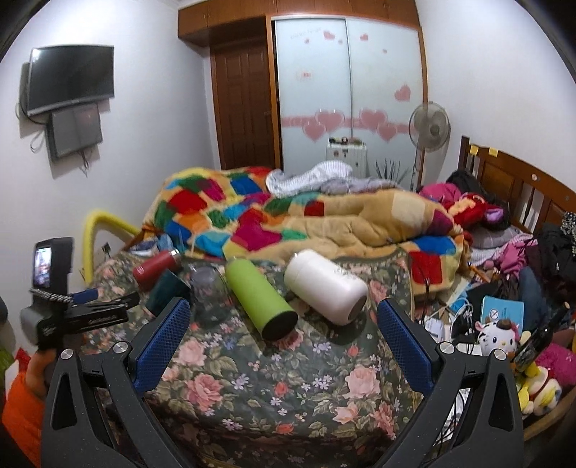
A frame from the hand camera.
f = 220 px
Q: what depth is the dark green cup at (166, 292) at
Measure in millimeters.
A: 354 mm
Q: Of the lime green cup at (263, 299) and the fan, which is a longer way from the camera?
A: the fan
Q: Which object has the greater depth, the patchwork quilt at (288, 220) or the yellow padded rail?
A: the yellow padded rail
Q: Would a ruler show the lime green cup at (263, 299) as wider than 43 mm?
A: yes
